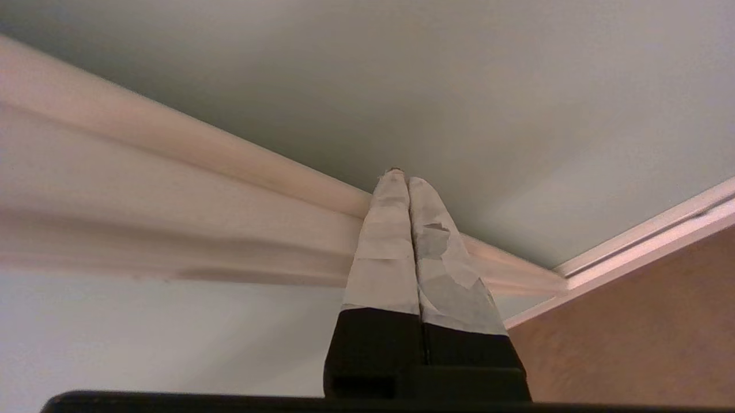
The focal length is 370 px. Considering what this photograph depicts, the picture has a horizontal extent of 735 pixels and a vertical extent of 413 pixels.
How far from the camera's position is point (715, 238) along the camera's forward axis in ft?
2.042

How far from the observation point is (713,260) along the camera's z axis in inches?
24.47

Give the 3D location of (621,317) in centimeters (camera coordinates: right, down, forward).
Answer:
(46.2, 20.2, 66.6)

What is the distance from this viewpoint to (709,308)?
60.7 cm

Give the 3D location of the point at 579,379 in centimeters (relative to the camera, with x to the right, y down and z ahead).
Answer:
(39.1, 31.9, 67.5)

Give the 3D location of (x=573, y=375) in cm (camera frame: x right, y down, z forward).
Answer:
(38.3, 31.5, 68.1)

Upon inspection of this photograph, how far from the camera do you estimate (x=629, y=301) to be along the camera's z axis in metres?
0.665

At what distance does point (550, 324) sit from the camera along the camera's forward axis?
2.370ft

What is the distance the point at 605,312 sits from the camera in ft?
2.233

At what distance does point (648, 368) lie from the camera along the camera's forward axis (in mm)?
628

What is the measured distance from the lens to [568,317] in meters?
0.710

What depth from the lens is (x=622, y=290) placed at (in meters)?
0.674
